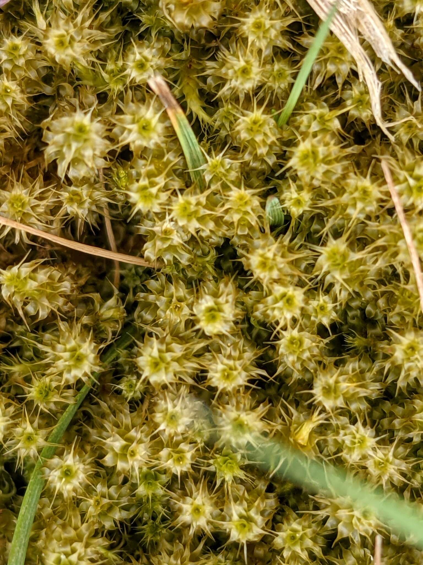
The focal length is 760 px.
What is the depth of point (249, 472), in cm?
11.6
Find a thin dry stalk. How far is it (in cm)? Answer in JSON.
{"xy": [110, 236], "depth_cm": 12.1}
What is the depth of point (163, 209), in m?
0.11
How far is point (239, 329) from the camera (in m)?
0.12
